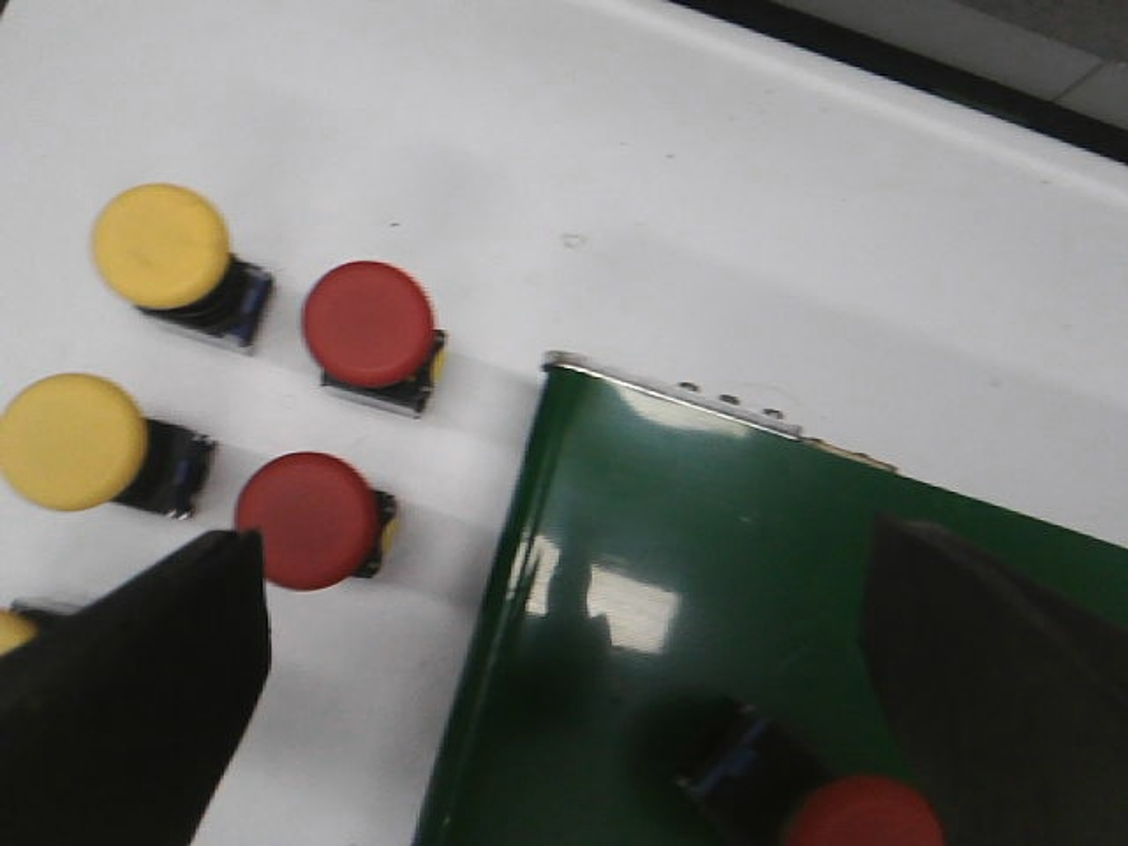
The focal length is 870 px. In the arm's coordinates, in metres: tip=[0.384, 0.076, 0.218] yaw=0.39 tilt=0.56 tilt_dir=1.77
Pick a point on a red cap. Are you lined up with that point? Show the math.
Red cap: at (859, 809)
Spot straight below the gripper: (489, 590)
Offset right in the picture ~ 0.078 m
Offset up in the picture ~ -0.042 m
Picture right, in the arm's axes = (cos(yaw), sin(yaw)) = (cos(0.39), sin(0.39)) = (0.925, 0.380)
Picture up, in the arm's axes = (-sin(yaw), cos(yaw)) = (-0.380, 0.925)
Move = offset right * picture right + offset up * picture up = 0.078 * (0.925, 0.380) + (-0.042) * (-0.380, 0.925) = (0.088, -0.009) m
Target = tip + move = (0.384, 0.076) + (0.088, -0.009) = (0.472, 0.067) m
Distance to move = sqrt(0.088**2 + (-0.009)**2) = 0.088 m
Lined up (within 0.02 m)? 0.088 >= 0.02, so no
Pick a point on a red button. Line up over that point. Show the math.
Red button: at (365, 318)
Spot straight below the gripper: (489, 590)
Offset right in the picture ~ -0.041 m
Offset up in the picture ~ 0.077 m
Picture right, in the arm's axes = (cos(yaw), sin(yaw)) = (cos(0.39), sin(0.39)) = (0.925, 0.380)
Picture up, in the arm's axes = (-sin(yaw), cos(yaw)) = (-0.380, 0.925)
Move = offset right * picture right + offset up * picture up = -0.041 * (0.925, 0.380) + 0.077 * (-0.380, 0.925) = (-0.067, 0.056) m
Target = tip + move = (0.384, 0.076) + (-0.067, 0.056) = (0.317, 0.132) m
Distance to move = sqrt((-0.067)**2 + 0.056**2) = 0.087 m
Already lined up (within 0.02 m)? 0.087 >= 0.02, so no
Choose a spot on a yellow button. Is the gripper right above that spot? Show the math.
Yellow button: at (73, 432)
Spot straight below the gripper: (489, 590)
Offset right in the picture ~ -0.115 m
Offset up in the picture ~ 0.040 m
Picture right, in the arm's axes = (cos(yaw), sin(yaw)) = (cos(0.39), sin(0.39)) = (0.925, 0.380)
Picture up, in the arm's axes = (-sin(yaw), cos(yaw)) = (-0.380, 0.925)
Move = offset right * picture right + offset up * picture up = -0.115 * (0.925, 0.380) + 0.040 * (-0.380, 0.925) = (-0.122, -0.007) m
Target = tip + move = (0.384, 0.076) + (-0.122, -0.007) = (0.262, 0.069) m
Distance to move = sqrt((-0.122)**2 + (-0.007)**2) = 0.122 m
Lined up (within 0.02 m)? 0.122 >= 0.02, so no
